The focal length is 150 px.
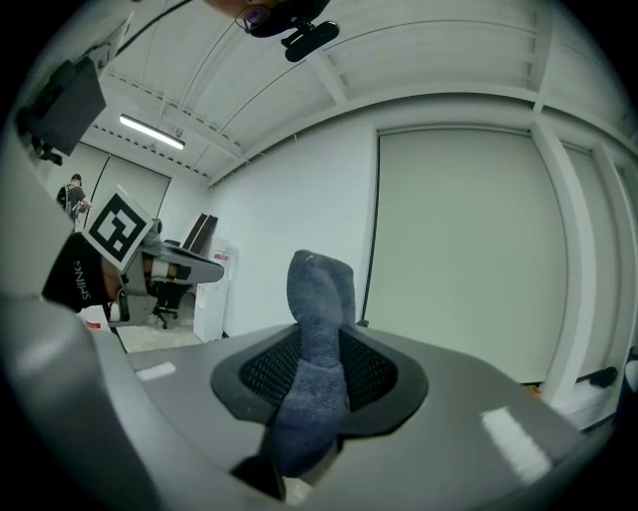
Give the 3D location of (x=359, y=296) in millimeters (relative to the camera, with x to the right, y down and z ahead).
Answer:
(250, 309, 935)

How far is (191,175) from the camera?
269.6 cm

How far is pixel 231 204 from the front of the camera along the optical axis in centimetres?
216.4

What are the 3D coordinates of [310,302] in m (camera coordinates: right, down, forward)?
(-0.008, 0.037, 0.101)

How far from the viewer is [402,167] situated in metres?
1.025

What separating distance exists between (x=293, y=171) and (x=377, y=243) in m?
1.136

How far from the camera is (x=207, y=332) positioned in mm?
1384

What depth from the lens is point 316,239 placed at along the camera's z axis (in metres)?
1.145

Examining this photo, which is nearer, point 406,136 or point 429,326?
point 429,326

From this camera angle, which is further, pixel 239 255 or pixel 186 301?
pixel 186 301

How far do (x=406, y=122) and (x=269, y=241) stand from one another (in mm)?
1703

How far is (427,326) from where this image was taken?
2.587ft

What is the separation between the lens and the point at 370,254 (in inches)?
41.26

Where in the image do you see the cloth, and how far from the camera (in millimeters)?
[317, 329], 96 millimeters

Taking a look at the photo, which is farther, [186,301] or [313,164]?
[186,301]

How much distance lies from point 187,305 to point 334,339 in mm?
3319

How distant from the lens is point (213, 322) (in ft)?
4.783

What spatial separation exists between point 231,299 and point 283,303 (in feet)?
3.082
